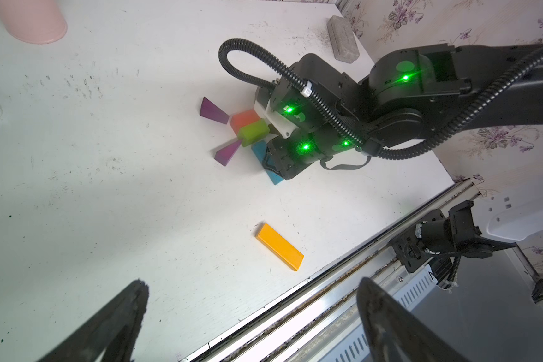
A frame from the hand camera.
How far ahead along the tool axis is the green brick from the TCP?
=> 35.6cm along the approach axis.
